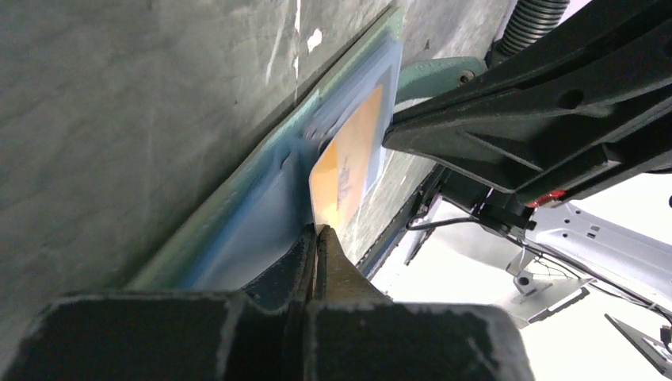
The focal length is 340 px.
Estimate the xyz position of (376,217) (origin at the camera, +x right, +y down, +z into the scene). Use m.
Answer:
(0.038, 0.022, 0.314)

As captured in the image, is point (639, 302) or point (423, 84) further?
point (639, 302)

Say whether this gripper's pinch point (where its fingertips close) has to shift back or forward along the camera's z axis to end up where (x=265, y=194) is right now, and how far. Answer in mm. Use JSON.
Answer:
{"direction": "back", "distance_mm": 34}

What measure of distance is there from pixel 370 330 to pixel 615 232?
50.6 centimetres

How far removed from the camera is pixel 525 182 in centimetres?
18.0

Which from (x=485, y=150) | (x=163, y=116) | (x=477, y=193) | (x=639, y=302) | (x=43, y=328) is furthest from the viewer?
(x=639, y=302)

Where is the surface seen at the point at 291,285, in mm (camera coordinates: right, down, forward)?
(-11, 22, 83)

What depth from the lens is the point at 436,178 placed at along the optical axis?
1.596 ft

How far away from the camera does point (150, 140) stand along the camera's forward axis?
0.244 feet

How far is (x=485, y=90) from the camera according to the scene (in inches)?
6.09

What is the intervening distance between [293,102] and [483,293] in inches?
47.53

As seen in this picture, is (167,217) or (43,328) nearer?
(43,328)

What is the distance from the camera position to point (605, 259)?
41.2 cm

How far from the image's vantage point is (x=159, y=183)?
83 mm

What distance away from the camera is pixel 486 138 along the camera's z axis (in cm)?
16.6

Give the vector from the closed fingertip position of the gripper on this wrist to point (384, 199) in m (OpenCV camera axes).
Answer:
(0.051, -0.011, 0.159)

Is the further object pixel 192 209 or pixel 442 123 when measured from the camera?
pixel 442 123

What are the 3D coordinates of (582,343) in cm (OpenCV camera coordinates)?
(65.9, 40.1, 90.2)

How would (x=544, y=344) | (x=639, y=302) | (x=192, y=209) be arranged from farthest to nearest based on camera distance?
(x=544, y=344)
(x=639, y=302)
(x=192, y=209)

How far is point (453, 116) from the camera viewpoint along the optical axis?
157 mm

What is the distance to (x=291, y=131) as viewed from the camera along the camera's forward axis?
0.113 metres

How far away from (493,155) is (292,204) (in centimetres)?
11.4

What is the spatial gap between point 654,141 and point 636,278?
1.174 feet

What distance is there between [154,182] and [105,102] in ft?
0.077

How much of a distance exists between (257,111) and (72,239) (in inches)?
2.17

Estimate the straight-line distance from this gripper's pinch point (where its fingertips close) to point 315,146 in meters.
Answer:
0.041

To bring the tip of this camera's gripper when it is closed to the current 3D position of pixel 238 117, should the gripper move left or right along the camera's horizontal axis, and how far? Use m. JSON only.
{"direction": "left", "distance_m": 0.021}
